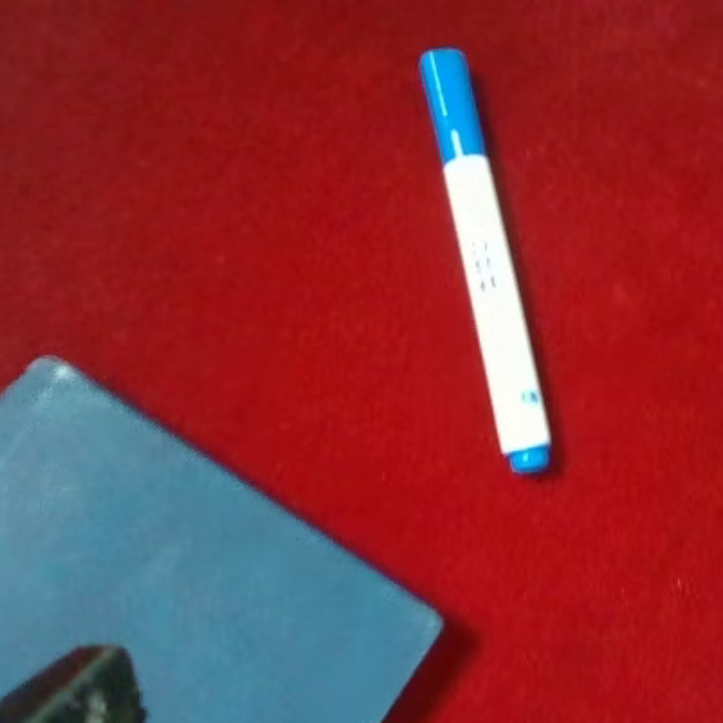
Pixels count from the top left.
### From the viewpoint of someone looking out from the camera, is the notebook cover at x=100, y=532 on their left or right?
Left

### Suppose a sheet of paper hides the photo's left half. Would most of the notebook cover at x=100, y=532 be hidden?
Yes

